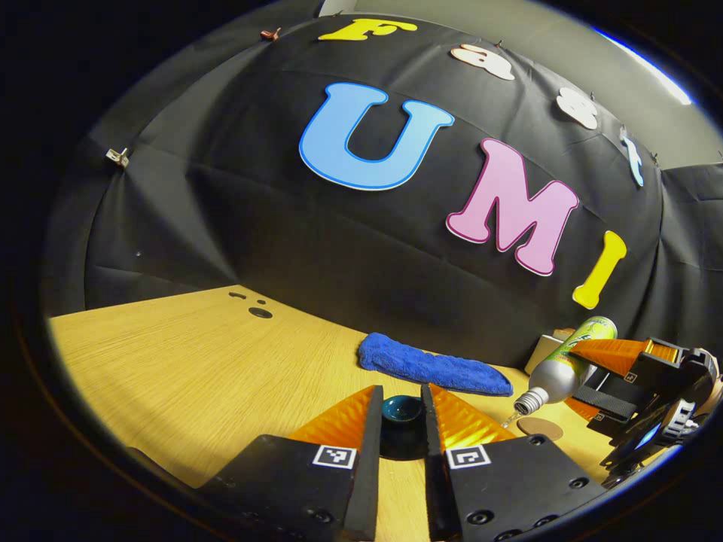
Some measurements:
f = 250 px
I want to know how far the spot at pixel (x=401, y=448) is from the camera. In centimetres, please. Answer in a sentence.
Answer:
Measured from the camera, the spot at pixel (x=401, y=448) is 8.5 centimetres away.
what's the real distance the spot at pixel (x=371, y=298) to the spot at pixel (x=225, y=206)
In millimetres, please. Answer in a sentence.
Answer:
A straight line from the spot at pixel (x=371, y=298) to the spot at pixel (x=225, y=206) would be 448 millimetres long.
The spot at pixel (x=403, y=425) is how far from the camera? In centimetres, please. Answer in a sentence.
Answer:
The depth of the spot at pixel (x=403, y=425) is 9.5 centimetres.
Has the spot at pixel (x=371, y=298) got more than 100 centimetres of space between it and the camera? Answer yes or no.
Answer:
no
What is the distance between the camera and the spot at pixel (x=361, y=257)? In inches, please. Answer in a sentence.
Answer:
The spot at pixel (x=361, y=257) lies at roughly 21.2 inches from the camera.
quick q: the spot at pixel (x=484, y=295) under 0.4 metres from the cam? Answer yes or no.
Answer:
no
